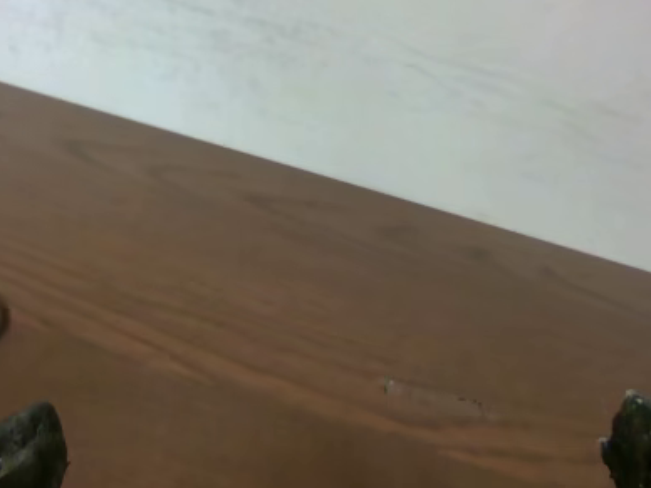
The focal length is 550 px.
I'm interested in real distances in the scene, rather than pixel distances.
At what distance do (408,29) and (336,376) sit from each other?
35.0 centimetres

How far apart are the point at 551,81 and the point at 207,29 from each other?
346 mm

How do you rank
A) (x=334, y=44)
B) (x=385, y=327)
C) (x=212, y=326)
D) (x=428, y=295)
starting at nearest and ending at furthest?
1. (x=212, y=326)
2. (x=385, y=327)
3. (x=428, y=295)
4. (x=334, y=44)

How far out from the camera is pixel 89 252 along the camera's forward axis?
0.402 metres

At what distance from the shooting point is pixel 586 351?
0.436 m

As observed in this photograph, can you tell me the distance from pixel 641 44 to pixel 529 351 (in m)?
0.313

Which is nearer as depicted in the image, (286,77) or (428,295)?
(428,295)

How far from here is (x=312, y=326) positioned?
0.386 m

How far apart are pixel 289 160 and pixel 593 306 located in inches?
13.52

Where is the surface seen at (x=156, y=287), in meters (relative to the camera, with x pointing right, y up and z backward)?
(-0.120, -0.031, -0.385)

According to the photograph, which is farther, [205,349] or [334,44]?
[334,44]

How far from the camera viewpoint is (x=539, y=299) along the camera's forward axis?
49.1cm

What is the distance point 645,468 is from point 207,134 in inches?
22.96

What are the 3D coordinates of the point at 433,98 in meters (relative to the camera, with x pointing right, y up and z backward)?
(0.109, 0.147, -0.554)

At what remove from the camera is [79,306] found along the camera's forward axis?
0.351 m

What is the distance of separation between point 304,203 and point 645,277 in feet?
1.227

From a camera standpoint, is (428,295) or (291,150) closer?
(428,295)

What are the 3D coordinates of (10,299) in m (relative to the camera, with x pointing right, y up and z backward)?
(-0.200, -0.035, -0.343)

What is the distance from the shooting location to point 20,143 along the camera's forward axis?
52.0 cm

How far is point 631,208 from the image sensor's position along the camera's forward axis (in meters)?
0.576

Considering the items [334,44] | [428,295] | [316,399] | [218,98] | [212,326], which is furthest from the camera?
[218,98]

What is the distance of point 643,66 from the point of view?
1.686 feet

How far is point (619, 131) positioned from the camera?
21.36 inches
